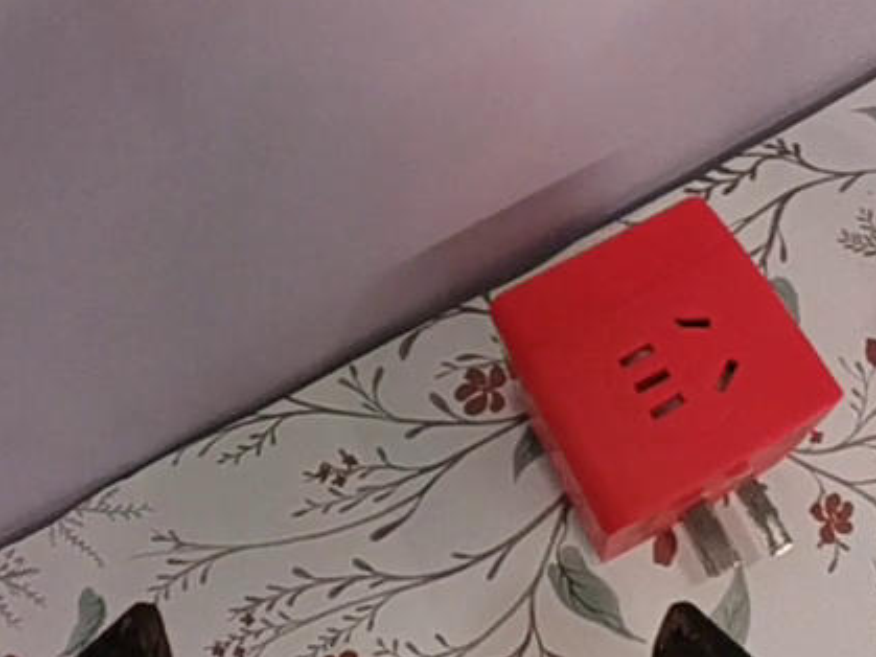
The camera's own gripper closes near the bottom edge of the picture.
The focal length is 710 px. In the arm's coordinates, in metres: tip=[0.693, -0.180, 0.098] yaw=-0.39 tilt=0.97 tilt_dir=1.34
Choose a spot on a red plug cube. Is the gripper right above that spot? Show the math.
Red plug cube: pixel (670, 371)
Going straight down, the gripper lands at: (493, 649)
Gap right in the image ≈ 0.046 m
Gap up in the image ≈ 0.053 m
Image right, in the arm's axes = (cos(yaw), sin(yaw)) = (cos(-0.39), sin(-0.39)) = (0.925, -0.380)
Image up, in the arm's axes = (-sin(yaw), cos(yaw)) = (0.380, 0.925)
Move = gap right × image right + gap up × image up = 0.046 × (0.925, -0.380) + 0.053 × (0.380, 0.925) = (0.063, 0.032) m
Target = tip + move = (0.693, -0.180) + (0.063, 0.032) = (0.756, -0.148) m
Length of the move = √(0.063² + 0.032²) = 0.071 m
Lined up (within 0.02 m)? 0.071 ≥ 0.02, so no
